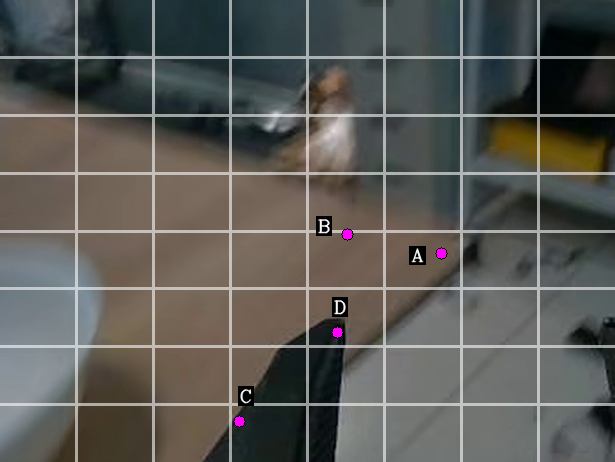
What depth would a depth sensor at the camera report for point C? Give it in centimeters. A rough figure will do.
9
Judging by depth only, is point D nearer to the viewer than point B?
Yep
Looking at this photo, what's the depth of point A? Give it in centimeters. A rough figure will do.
46
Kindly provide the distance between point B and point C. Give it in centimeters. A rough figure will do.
40
